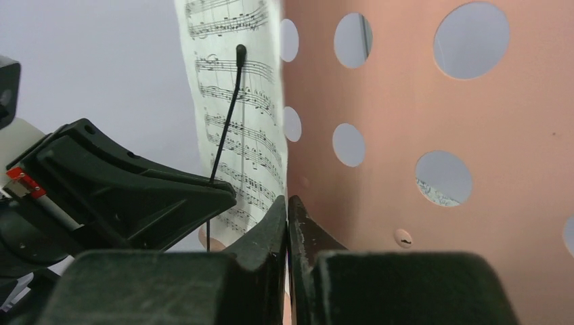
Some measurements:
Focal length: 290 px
Question: How far away from the viewer does the spot at pixel (x=453, y=141) sit? No need to be exact. Use a full sentence.
Answer: As far as I can tell, the spot at pixel (x=453, y=141) is 86 mm from the camera.

Question: How far into the scene is the pink perforated music stand near (x=406, y=101), counting from the camera? No need to be exact. Use a full sentence.
Answer: From the viewpoint of this photo, the pink perforated music stand near (x=406, y=101) is 95 mm away.

Question: Is the spot at pixel (x=157, y=135) or the spot at pixel (x=340, y=82) the nearer one? Use a full sentence.
Answer: Between the spot at pixel (x=340, y=82) and the spot at pixel (x=157, y=135), the nearer to the camera turns out to be the spot at pixel (x=340, y=82).

Question: What is the distance between the spot at pixel (x=27, y=233) and the pink perforated music stand near (x=406, y=101), measured point to point? No need to be exact. Reply in plain English.
Answer: Straight-line distance, the spot at pixel (x=27, y=233) to the pink perforated music stand near (x=406, y=101): 232 mm.

Question: Are the camera and the spot at pixel (x=60, y=128) less than 340 mm apart? Answer yes or no.
Answer: yes

Question: Quick check: how far is the spot at pixel (x=46, y=218) from the spot at pixel (x=162, y=32)? No need to be exact. Use a full sentence.
Answer: Between the spot at pixel (x=46, y=218) and the spot at pixel (x=162, y=32), the distance is 485 mm.

Question: Has the spot at pixel (x=162, y=32) got more than 290 mm of space between it and the camera? Answer yes or no.
Answer: yes

